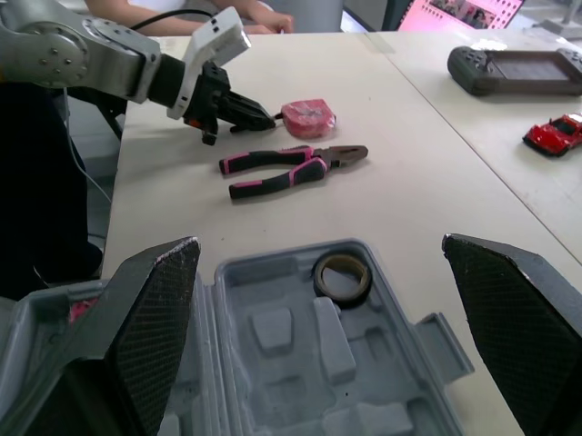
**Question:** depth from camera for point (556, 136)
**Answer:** 39.9 centimetres

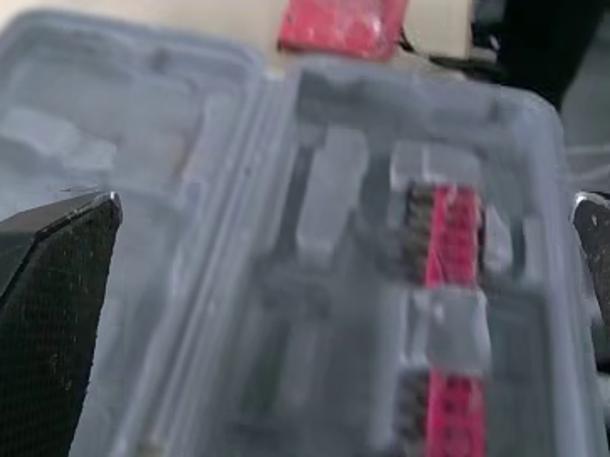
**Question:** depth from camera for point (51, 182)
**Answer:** 24.6 centimetres

